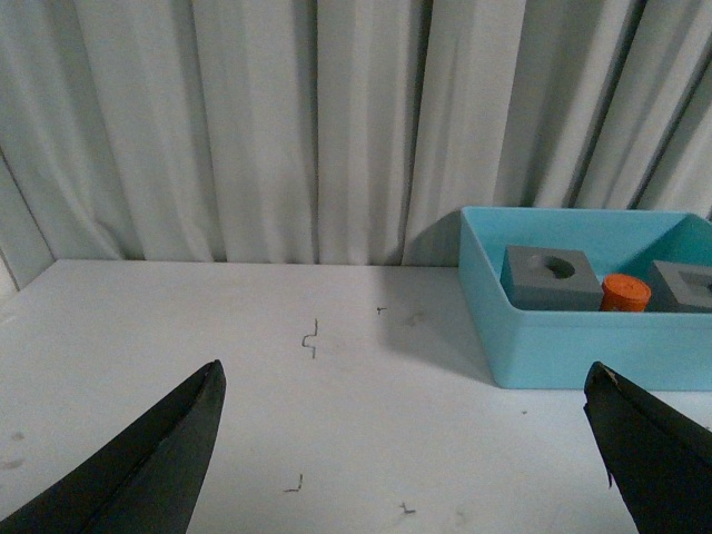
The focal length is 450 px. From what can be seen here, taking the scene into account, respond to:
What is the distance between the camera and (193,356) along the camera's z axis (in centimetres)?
49.5

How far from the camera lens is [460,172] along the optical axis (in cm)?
56.7

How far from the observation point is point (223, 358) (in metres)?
0.492

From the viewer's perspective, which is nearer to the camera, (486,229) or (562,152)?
(562,152)

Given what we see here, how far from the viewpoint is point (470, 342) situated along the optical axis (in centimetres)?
51.7

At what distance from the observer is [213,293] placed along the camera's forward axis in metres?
0.594

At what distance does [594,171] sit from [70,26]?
2.122ft

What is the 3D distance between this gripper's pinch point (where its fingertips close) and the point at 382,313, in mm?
461

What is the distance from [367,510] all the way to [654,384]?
32.0 cm

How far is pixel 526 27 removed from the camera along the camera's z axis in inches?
18.92

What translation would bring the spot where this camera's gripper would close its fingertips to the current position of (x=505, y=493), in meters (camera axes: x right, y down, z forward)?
(0.113, 0.157, 0.256)

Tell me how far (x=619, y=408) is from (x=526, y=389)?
39.8 centimetres

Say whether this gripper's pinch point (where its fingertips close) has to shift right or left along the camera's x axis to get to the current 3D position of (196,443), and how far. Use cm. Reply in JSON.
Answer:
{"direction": "left", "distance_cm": 4.0}

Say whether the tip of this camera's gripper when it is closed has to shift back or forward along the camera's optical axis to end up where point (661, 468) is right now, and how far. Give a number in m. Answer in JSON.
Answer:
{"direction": "back", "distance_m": 0.024}

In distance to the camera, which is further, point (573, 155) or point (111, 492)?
point (573, 155)

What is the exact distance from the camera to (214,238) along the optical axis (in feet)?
2.113

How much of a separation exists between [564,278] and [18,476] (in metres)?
0.553

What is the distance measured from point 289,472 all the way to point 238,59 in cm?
42.7

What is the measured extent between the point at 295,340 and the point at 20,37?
45.7 cm

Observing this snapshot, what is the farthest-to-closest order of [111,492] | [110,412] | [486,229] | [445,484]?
[486,229] > [110,412] > [445,484] > [111,492]

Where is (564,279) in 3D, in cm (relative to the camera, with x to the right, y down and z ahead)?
(22.2, 0.6, 47.1)

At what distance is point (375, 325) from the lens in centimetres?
54.1

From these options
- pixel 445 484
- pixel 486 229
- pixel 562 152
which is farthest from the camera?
pixel 486 229

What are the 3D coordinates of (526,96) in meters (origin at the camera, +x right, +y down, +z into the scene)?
(0.203, -0.211, 0.524)

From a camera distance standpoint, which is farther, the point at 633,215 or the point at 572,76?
the point at 633,215

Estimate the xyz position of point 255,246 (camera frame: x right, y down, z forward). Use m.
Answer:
(-0.145, -0.040, 0.642)

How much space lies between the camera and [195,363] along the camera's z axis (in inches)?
19.17
